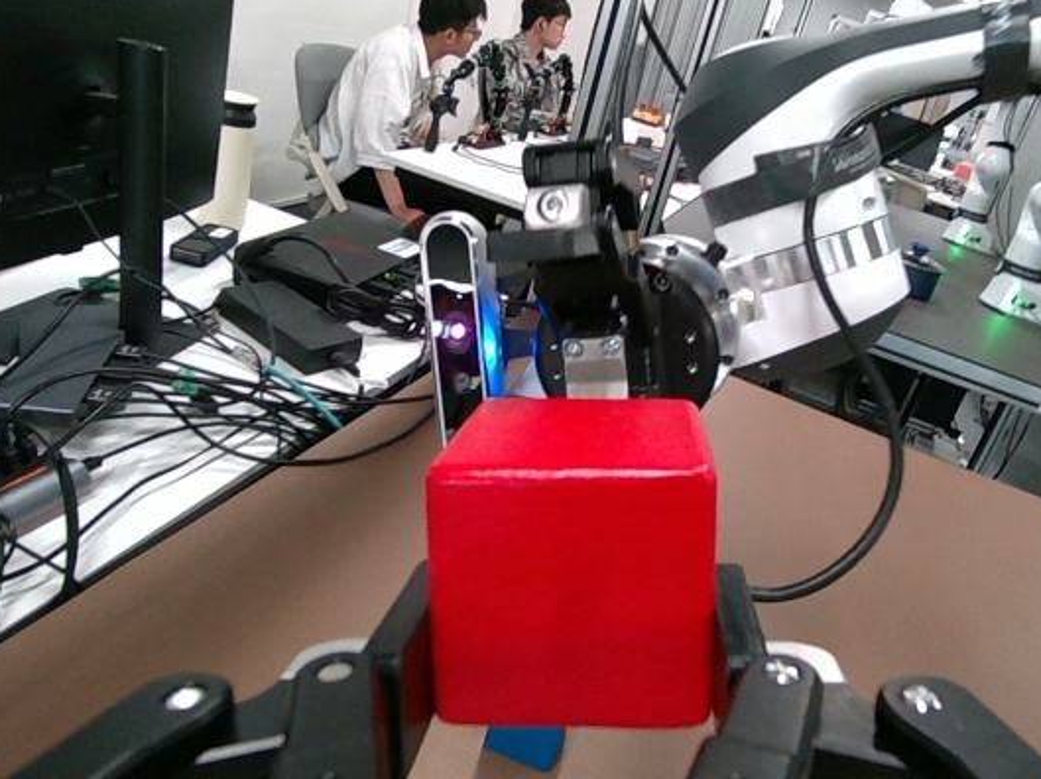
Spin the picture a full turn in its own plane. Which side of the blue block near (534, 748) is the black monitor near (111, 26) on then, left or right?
Left
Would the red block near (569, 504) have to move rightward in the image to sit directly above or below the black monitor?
No
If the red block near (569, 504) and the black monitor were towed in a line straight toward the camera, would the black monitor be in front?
No
